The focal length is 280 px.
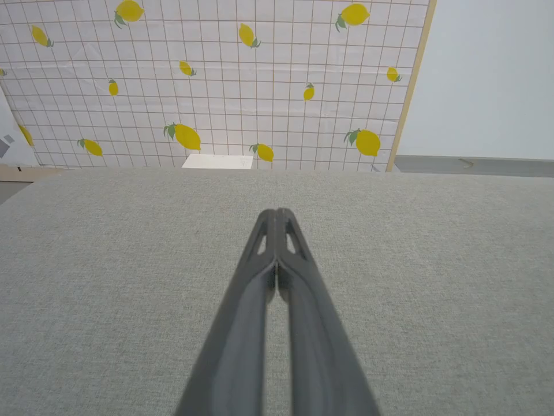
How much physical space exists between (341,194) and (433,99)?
2.905 feet

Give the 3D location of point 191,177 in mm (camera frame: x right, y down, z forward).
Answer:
(-133, -48, 432)

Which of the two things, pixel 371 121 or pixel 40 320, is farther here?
pixel 371 121

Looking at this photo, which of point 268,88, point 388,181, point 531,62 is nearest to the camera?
point 388,181

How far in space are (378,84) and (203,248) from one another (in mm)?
767

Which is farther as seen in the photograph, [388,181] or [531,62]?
[531,62]

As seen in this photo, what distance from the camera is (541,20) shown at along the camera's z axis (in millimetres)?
882

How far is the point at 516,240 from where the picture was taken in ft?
1.034

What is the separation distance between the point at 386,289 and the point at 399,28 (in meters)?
0.773

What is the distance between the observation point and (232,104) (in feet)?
2.859

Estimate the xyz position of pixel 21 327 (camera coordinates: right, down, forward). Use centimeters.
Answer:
(-21.2, 10.0, 22.1)

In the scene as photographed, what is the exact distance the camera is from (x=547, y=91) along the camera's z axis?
3.321ft

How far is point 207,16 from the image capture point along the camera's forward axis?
0.731 metres

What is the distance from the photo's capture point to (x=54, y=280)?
0.261m

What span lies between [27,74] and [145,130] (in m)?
0.387

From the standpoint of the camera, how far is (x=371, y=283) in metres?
0.266

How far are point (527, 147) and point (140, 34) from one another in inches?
57.79

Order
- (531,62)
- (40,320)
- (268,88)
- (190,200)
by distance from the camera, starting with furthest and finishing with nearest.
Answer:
(531,62) → (268,88) → (190,200) → (40,320)

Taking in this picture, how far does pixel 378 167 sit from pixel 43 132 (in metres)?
1.167

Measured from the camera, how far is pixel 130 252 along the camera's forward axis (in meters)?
0.293

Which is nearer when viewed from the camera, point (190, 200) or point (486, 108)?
point (190, 200)

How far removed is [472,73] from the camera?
97.9 cm

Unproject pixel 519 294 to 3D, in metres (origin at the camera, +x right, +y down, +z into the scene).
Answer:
(0.216, 0.077, 0.257)
